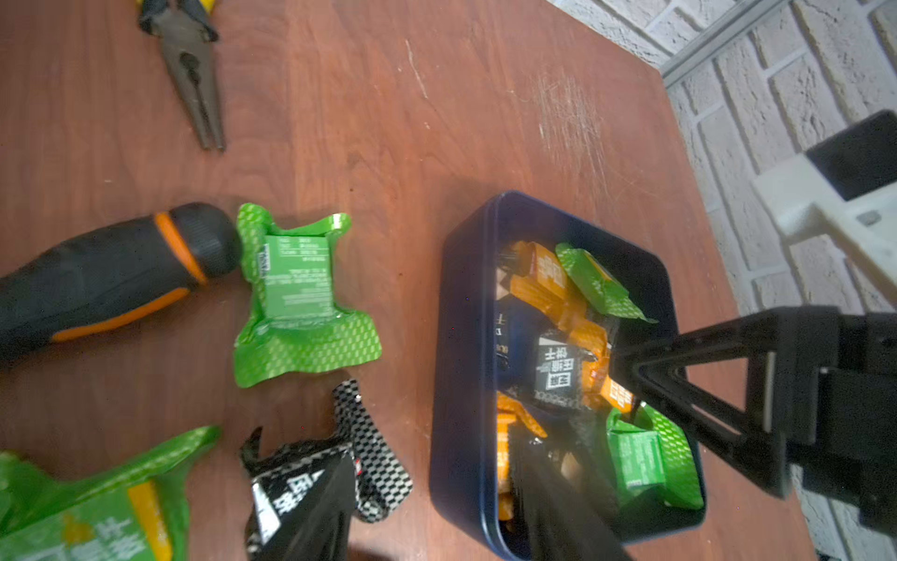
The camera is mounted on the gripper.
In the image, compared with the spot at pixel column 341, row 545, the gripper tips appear higher.
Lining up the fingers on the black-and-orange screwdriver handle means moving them 14.9 centimetres to the left and 2.9 centimetres up.
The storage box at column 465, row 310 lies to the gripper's right.
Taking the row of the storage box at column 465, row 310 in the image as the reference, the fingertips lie below it.
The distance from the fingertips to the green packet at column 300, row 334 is 11.6 centimetres.
